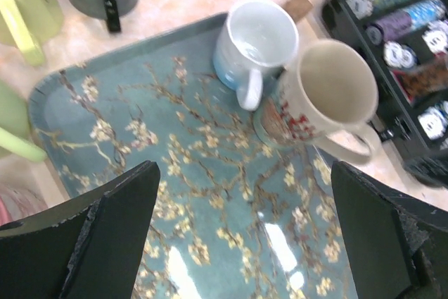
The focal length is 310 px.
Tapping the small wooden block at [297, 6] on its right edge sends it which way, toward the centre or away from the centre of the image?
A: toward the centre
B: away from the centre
A
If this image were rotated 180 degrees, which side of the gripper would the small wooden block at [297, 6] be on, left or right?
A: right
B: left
B
